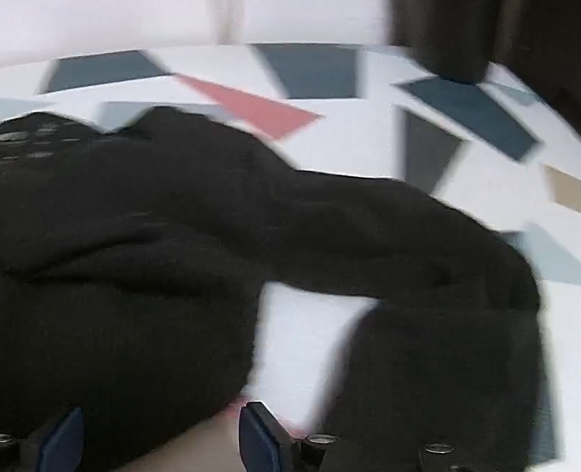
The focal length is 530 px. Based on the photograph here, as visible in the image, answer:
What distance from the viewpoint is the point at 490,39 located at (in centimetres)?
45.5

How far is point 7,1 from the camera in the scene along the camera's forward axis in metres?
0.407

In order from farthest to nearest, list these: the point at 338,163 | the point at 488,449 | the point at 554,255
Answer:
the point at 338,163
the point at 554,255
the point at 488,449

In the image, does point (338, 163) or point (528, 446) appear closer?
point (528, 446)

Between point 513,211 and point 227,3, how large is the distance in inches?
12.31

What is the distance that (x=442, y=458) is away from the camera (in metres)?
0.089

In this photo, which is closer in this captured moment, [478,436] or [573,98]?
[478,436]

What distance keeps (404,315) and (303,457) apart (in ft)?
0.490

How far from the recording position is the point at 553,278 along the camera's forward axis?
28.6 cm

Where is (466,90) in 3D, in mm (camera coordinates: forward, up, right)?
(459, 131, 164)

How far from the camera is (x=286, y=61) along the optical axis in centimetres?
46.2

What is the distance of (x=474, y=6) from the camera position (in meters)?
0.431

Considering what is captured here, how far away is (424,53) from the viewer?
0.476m

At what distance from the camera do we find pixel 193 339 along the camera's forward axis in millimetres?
212

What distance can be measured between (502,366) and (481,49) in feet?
1.110

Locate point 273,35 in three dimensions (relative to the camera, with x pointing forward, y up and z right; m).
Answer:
(0.500, 0.195, -0.009)

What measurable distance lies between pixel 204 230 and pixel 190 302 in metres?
0.037

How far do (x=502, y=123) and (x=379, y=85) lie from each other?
109 millimetres

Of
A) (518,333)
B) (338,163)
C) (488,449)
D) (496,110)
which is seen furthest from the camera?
(496,110)

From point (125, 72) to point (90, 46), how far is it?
69 mm

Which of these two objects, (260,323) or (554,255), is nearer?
(260,323)

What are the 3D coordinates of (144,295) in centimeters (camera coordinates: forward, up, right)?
(22.1, -2.5, -6.2)

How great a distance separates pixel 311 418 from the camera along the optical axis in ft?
0.670
